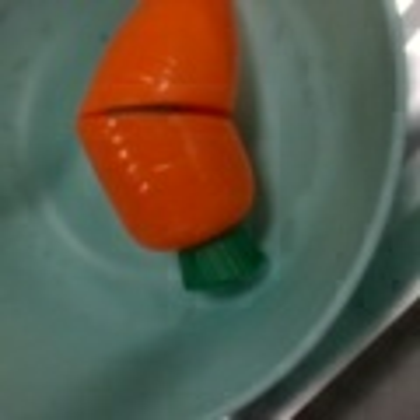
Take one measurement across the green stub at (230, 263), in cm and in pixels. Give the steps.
Real size ≈ 1.9 cm
Endpoints: (188, 282), (261, 250)
Apparent size = sqrt((261 - 188)^2 + (282 - 250)^2) = 80 px
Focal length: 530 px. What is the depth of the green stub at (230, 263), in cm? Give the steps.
Depth = focal length * real size / apparent size = 530 * 1.9 / 80 = 12.6 cm
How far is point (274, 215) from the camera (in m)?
0.137
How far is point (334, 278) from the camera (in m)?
0.096
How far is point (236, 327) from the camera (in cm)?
12.3
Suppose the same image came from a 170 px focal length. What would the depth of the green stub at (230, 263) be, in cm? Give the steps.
Depth = focal length * real size / apparent size = 170 * 1.9 / 80 = 4.0 cm
